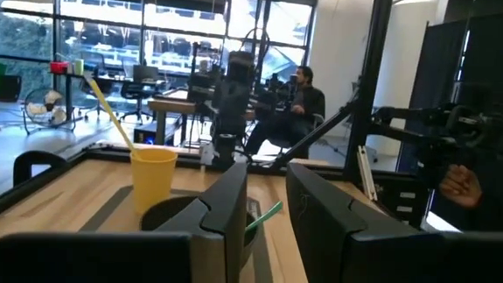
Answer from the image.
Find the left/right offset of the black bowl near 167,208 relative to the tips of the gripper. Measure in cm. Answer in JSON. Positive means right.
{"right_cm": -12.1}
The yellow cup near 154,167 is on the left or the right of the end effector? Answer in JSON.
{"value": "left"}
fingertips to the green-handled utensil under 20cm? Answer in JSON.
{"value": false}
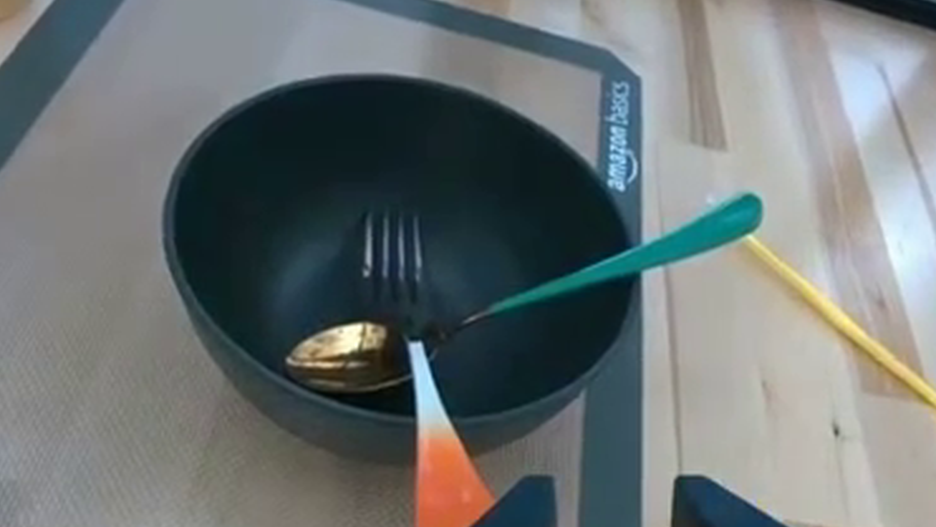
Find the left/right offset of the spoon near 346,359 relative to the tips of the gripper. Measure in cm. Answer in JSON. Count right as positive.
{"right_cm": -8.1}
The fork is on the left or the right of the end effector? Answer in JSON.
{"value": "left"}
fingertips to the black bowl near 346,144 under 10cm? Answer in JSON.
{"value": false}
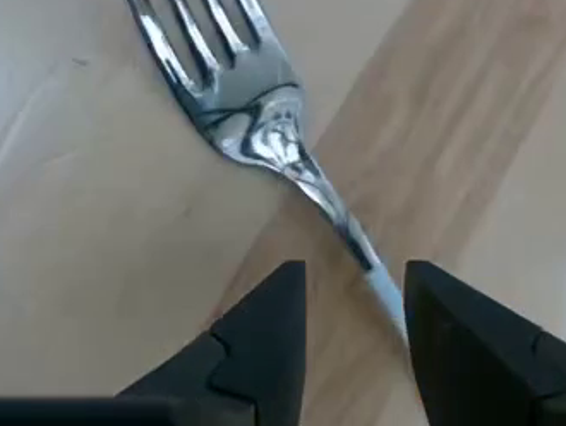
Find the left/right offset of the silver fork relative to the tips of the gripper. Measure in cm. Answer in JSON. Positive means right.
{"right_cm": -2.6}
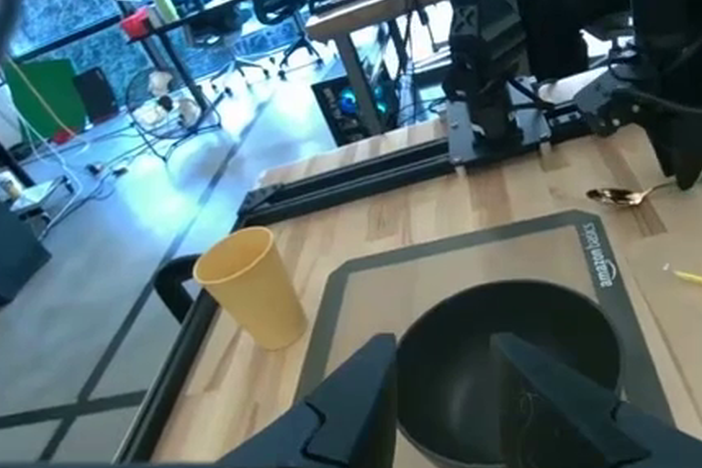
Find the left/right offset of the bowl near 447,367 relative to the tips of the gripper. Measure in cm. Answer in JSON. Count right as positive.
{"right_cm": 2.6}
